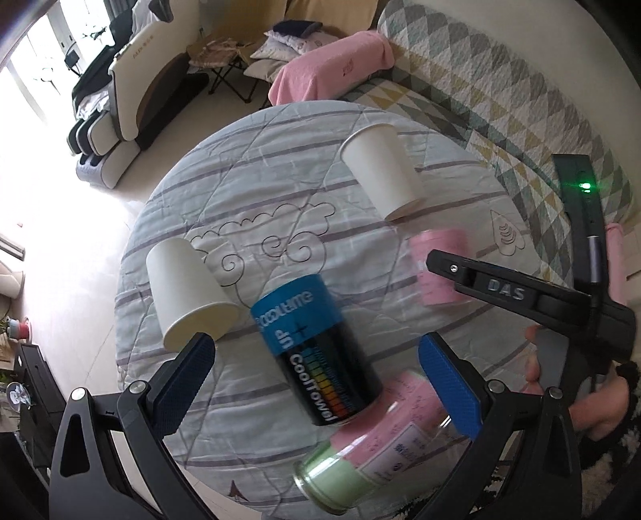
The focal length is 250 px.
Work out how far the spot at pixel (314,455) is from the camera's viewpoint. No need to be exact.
6 in
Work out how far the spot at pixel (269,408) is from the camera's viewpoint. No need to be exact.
8 in
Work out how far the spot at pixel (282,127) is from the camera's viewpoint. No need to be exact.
12 in
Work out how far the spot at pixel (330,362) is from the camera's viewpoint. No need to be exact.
6 in
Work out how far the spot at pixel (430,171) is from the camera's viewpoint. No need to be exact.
11 in
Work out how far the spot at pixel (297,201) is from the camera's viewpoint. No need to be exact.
10 in
